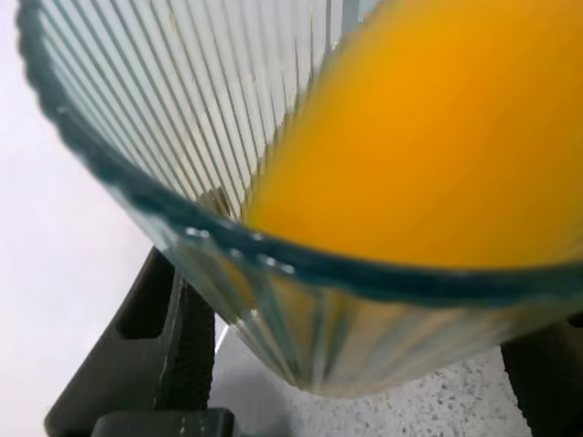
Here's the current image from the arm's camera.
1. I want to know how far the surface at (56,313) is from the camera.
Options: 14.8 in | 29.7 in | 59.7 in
14.8 in
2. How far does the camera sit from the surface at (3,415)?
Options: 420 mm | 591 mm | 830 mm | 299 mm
420 mm
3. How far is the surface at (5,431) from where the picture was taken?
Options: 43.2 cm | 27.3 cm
43.2 cm
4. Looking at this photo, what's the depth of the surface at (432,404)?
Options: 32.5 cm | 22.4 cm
22.4 cm
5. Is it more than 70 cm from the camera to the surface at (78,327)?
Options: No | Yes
No
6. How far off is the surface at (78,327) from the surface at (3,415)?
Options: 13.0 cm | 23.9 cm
13.0 cm
